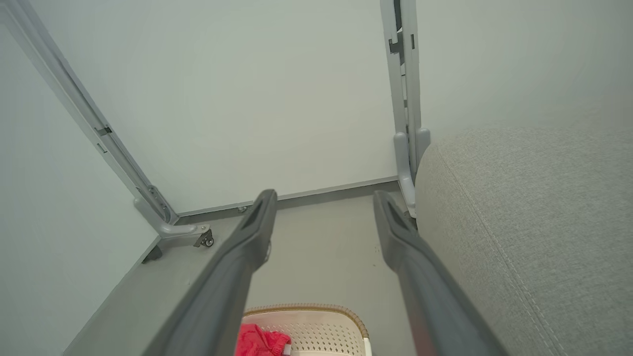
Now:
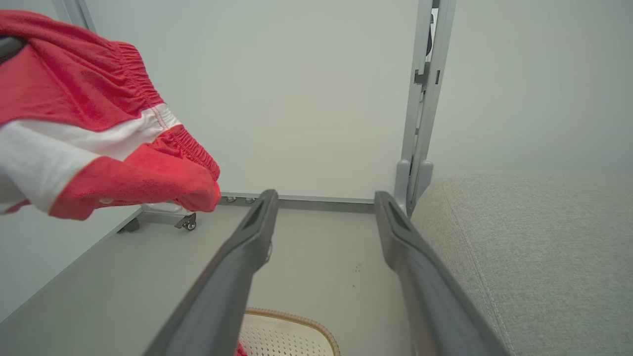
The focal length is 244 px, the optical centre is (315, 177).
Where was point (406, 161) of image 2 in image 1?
[402, 133]
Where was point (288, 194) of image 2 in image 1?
[294, 192]
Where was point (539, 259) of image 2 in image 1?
[541, 196]
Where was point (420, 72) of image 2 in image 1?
[394, 41]
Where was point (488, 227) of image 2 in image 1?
[486, 177]
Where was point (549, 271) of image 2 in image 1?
[552, 206]
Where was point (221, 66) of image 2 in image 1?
[201, 82]
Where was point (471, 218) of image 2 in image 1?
[468, 172]
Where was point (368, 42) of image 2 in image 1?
[336, 24]
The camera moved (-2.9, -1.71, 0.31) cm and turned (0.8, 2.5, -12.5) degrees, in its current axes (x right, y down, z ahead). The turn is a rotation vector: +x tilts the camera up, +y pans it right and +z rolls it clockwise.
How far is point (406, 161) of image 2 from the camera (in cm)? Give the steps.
Match in image 1: (402, 133)
Lens distortion: small
Corrected for the turn = (402, 133) rotated by (-0.8, -2.5, 12.5) degrees = (397, 155)
Shift in x = 397 - 406 = -9 px, too small to triangulate
Depth: about 76.2 cm
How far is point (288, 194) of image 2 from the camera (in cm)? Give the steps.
Match in image 1: (294, 192)
Lens distortion: small
Corrected for the turn = (294, 192) rotated by (-0.8, -2.5, 12.5) degrees = (280, 189)
Shift in x = 280 - 288 = -8 px, too small to triangulate
Depth: about 92.0 cm
